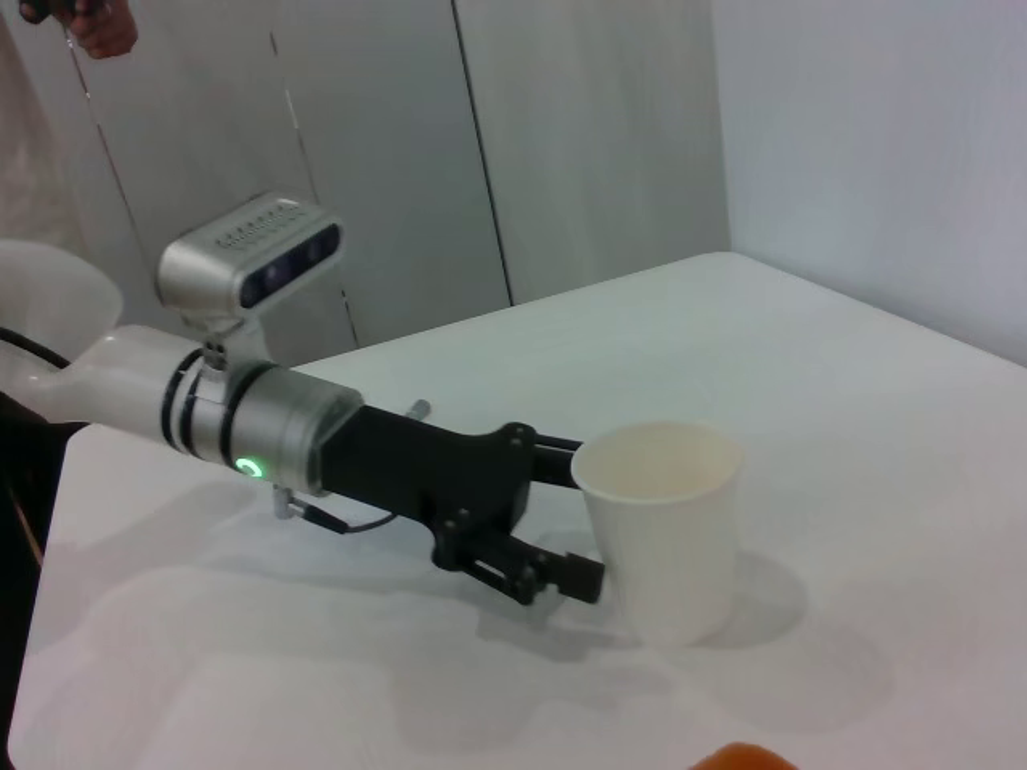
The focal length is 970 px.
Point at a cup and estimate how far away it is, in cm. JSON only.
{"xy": [658, 482], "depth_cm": 45.1}
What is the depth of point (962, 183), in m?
0.661
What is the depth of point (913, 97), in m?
0.677
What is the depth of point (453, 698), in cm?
43.1
